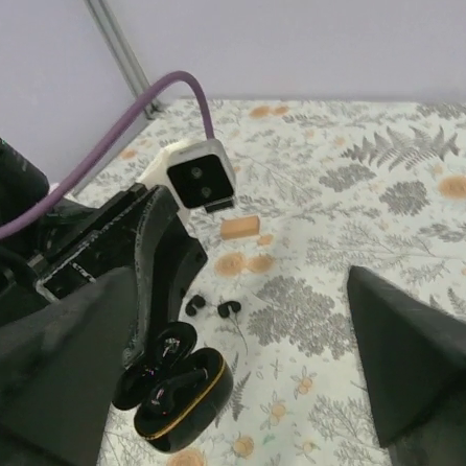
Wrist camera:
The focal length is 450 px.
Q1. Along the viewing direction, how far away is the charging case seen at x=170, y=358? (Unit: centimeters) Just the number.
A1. 23.0

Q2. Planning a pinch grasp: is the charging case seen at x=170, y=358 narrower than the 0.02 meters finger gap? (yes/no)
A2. no

